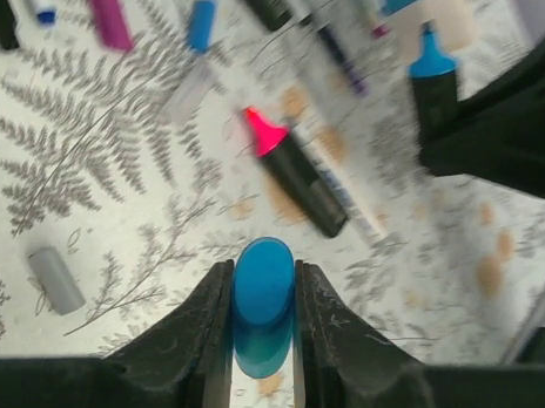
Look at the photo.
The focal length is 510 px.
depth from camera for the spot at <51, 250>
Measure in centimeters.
23.0 cm from the camera.
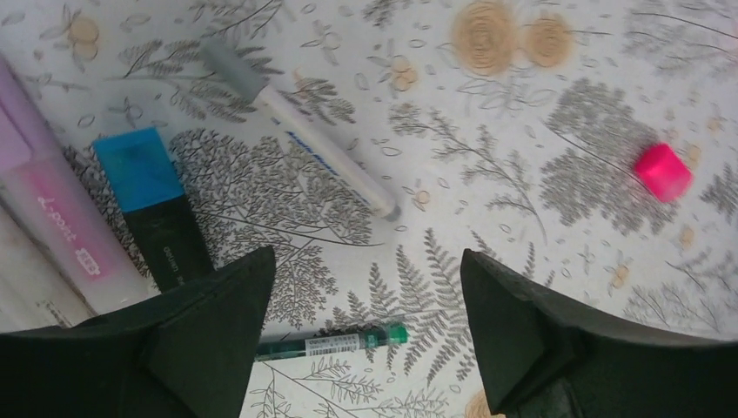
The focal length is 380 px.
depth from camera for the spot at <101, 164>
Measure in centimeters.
15.8 cm from the camera.
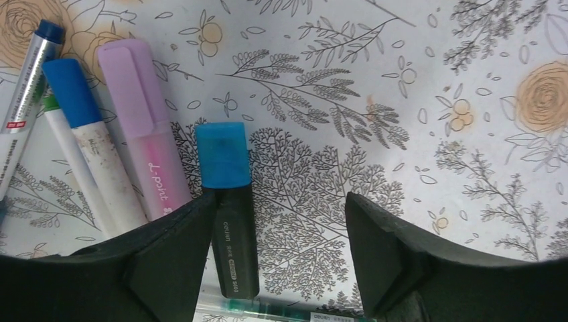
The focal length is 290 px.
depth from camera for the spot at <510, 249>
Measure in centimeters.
19.0 cm from the camera.
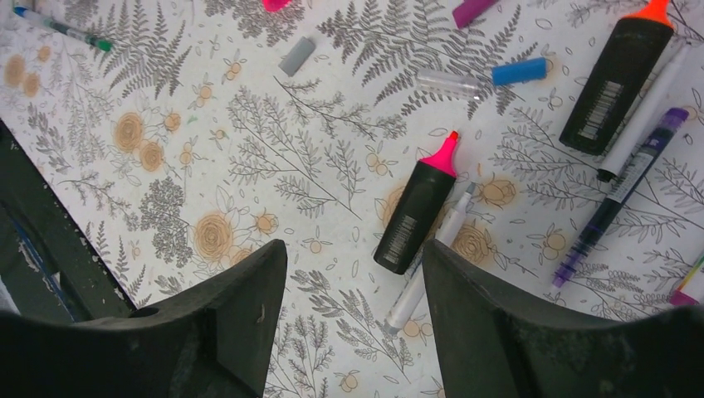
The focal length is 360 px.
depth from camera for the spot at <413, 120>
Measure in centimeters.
25.0 cm from the camera.
